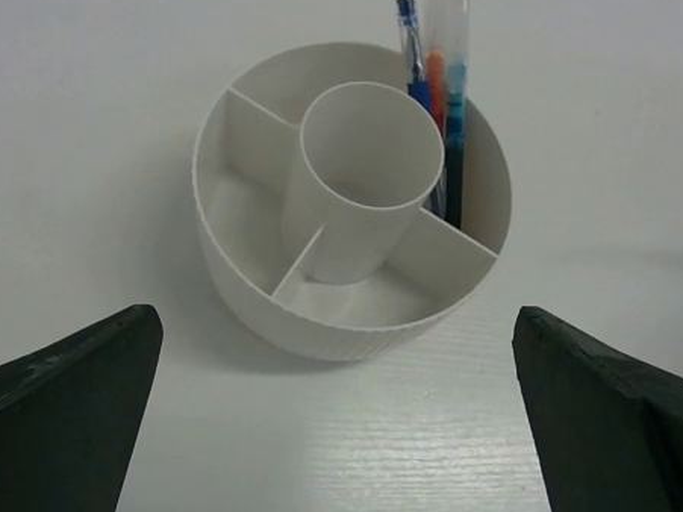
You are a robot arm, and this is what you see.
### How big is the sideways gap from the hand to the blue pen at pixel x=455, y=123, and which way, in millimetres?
right by 55 mm

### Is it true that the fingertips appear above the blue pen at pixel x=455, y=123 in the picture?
no

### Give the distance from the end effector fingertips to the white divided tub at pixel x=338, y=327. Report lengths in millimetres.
89 mm

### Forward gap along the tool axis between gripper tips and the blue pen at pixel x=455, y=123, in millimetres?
155 mm

